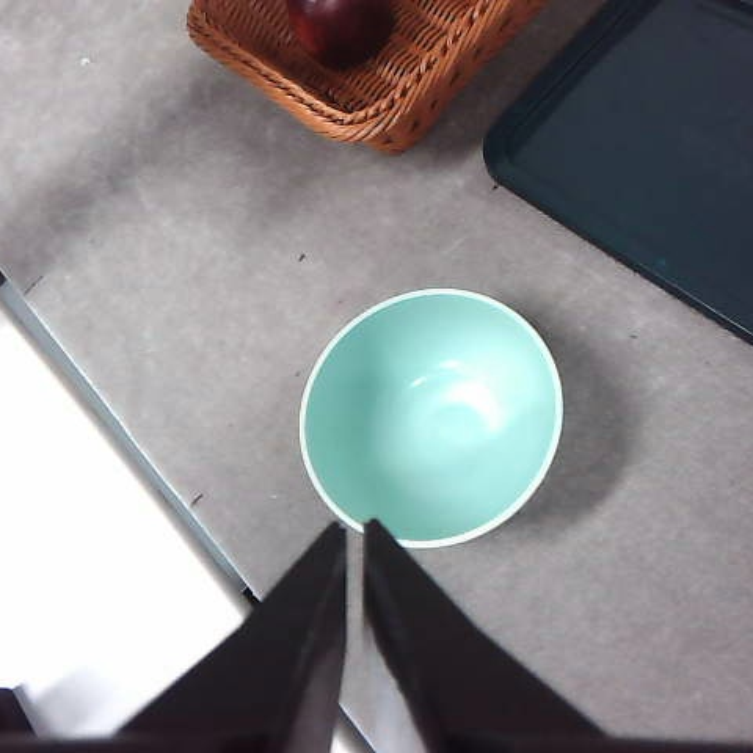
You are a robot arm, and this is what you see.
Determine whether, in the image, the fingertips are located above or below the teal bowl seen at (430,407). below
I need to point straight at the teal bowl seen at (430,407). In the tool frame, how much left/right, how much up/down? 41 millimeters to the right, 78 millimeters down
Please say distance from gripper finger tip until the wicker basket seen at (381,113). approx. 302 millimeters
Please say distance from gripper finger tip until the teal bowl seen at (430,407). approx. 252 millimeters
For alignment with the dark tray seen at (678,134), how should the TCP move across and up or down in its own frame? 171 millimeters to the right, 55 millimeters up
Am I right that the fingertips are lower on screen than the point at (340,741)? no
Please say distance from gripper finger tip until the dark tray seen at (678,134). approx. 340 millimeters
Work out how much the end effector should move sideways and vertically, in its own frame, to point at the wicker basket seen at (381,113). 16 millimeters to the right, 65 millimeters up
